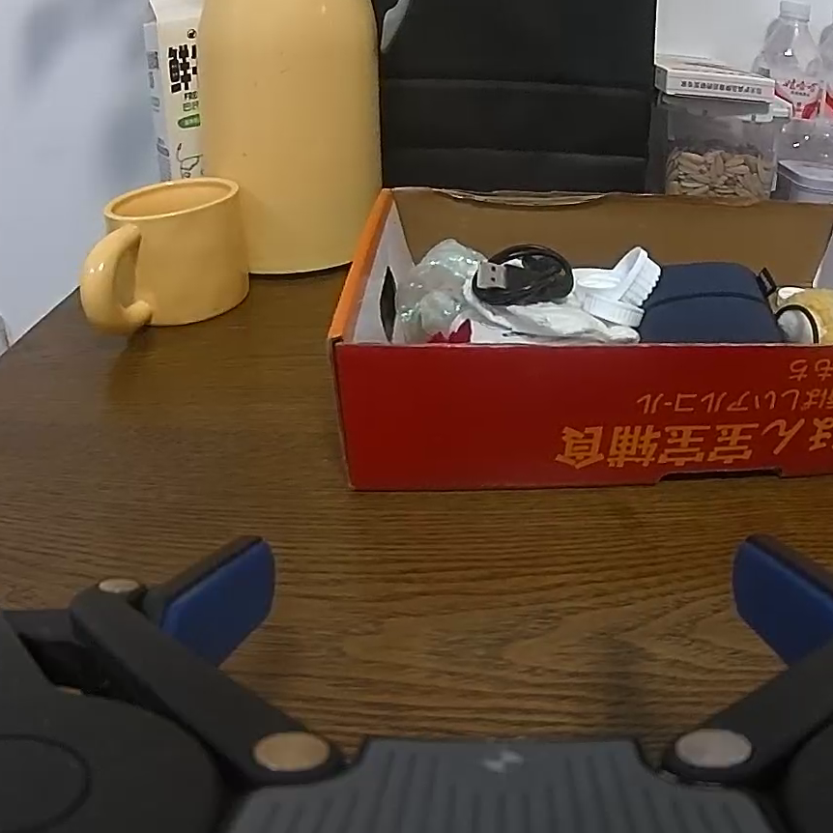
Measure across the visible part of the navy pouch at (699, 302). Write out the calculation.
Actual size ≈ 6.3 cm
Edge pixels: (646, 302), (769, 302)
Apparent size = 769 − 646 = 123 px
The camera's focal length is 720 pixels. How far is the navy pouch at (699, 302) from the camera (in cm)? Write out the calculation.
Depth = focal length × actual size / apparent size = 720 × 6.3 / 123 = 36.9 cm
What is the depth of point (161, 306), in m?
0.434
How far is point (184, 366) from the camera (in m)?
0.395
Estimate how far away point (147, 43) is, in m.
0.535
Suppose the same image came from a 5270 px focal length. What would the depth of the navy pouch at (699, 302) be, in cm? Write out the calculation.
Depth = focal length × actual size / apparent size = 5270 × 6.3 / 123 = 269.9 cm
